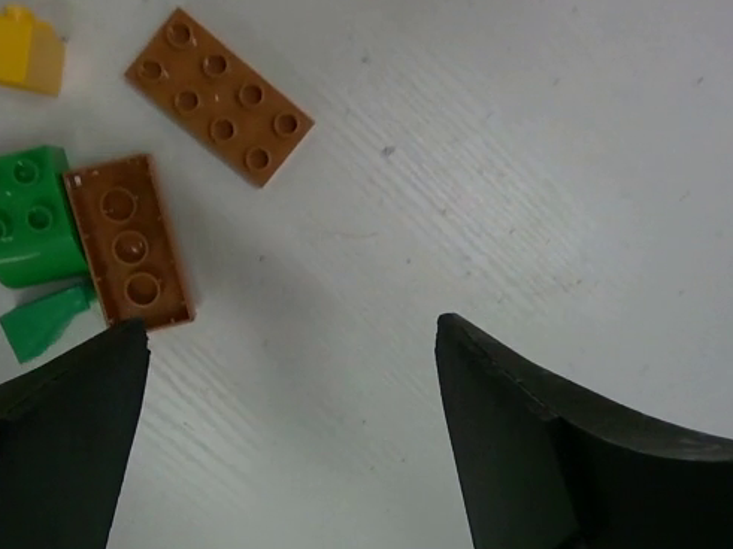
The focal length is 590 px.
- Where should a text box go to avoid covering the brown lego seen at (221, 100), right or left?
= right
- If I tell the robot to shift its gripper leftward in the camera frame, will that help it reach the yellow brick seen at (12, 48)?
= yes
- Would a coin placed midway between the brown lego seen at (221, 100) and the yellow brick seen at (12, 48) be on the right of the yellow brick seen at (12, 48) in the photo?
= yes
